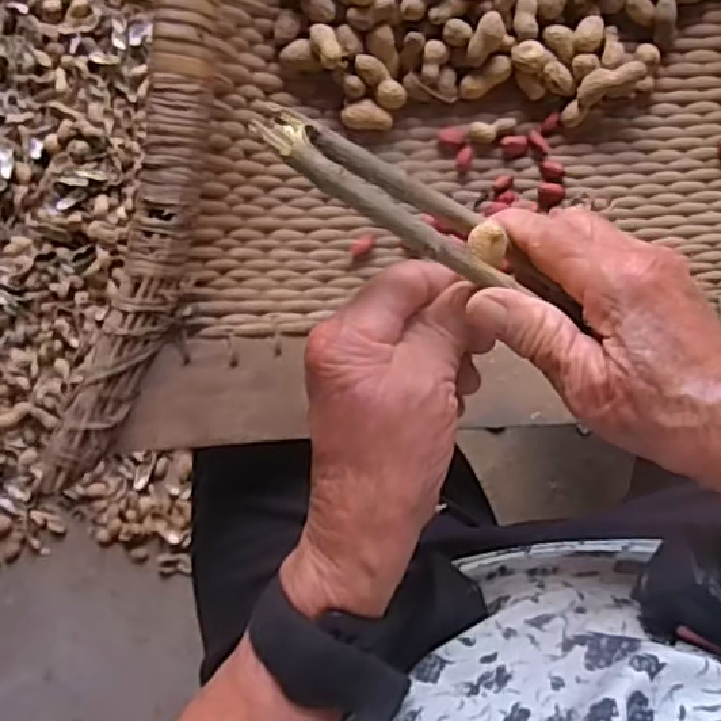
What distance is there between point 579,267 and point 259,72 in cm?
24.7

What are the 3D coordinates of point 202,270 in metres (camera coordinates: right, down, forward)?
(-0.081, -0.051, 0.434)

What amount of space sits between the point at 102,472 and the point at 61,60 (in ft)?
1.371

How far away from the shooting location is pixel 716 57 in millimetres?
429

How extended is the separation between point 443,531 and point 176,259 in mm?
211

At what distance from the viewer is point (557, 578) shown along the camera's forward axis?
13.59 inches

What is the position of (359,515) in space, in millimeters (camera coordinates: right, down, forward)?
(2, 53, 286)

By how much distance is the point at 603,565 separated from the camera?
351 mm

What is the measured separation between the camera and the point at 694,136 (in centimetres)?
43.2

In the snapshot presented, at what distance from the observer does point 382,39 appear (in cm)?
43.4

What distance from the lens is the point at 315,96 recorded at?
1.503ft

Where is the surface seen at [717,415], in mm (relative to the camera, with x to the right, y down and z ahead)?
(122, 18, 256)

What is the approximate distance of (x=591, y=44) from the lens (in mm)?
424

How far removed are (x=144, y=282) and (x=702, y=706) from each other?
0.305 meters

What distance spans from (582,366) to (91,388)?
0.806 ft

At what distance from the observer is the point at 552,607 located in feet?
1.046

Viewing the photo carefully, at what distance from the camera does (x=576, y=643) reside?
294mm

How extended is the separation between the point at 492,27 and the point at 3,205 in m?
0.605
